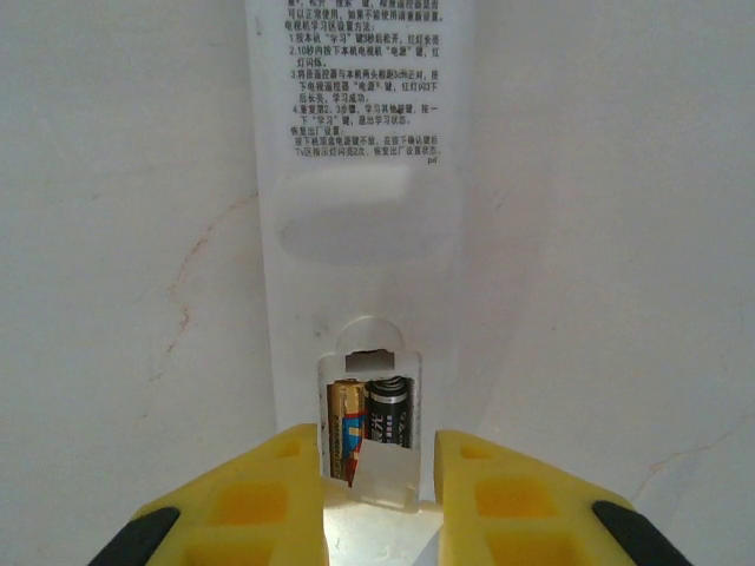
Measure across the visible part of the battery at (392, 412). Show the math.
True span ≈ 1.0 cm
Edge pixels: (369, 412), (409, 412)
Apparent span = 409 - 369 = 40 px
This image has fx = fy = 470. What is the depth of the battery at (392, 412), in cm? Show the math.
Depth = focal length × true span / apparent span = 470 × 1.0 / 40 = 11.8 cm
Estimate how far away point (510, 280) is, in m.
0.132
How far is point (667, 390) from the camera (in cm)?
14.9
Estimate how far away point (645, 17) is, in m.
0.120
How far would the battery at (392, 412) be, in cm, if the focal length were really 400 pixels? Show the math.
Depth = focal length × true span / apparent span = 400 × 1.0 / 40 = 10.0 cm
